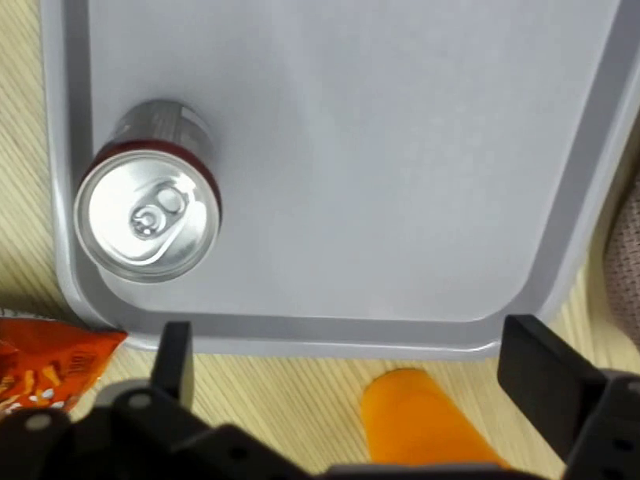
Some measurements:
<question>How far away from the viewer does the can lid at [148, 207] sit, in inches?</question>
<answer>Roughly 8.5 in from the viewpoint.</answer>
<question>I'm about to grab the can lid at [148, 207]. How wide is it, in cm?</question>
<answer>5.3 cm wide.</answer>
